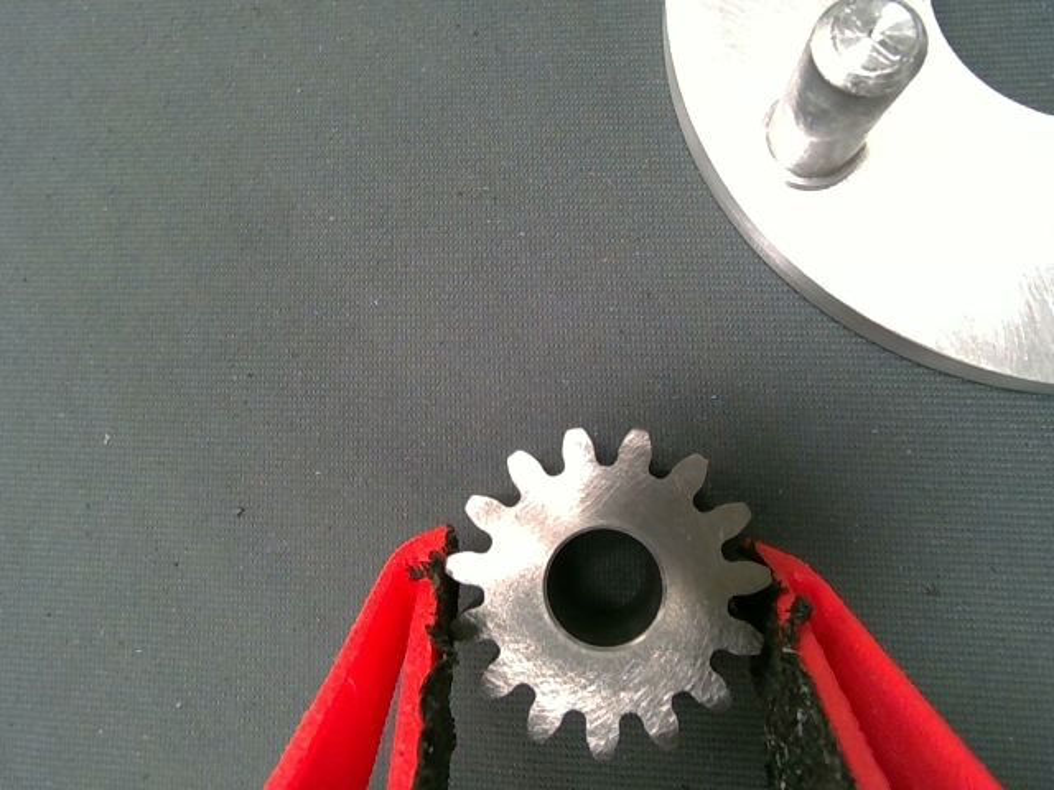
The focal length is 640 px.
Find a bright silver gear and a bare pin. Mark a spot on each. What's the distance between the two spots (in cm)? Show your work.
Bright silver gear: at (684, 634), depth ≈ 8.1 cm
Bare pin: at (840, 81), depth ≈ 7.7 cm
Difference across the image ≈ 7.1 cm
Depth difference = 8.1 - 7.7 = 0.4 cm
Distance = √(difference across the image² + depth difference²) = √(7.1² + 0.4²) = 7.1 cm
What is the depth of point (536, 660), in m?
0.08
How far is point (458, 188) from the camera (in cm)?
11.5
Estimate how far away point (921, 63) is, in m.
0.08
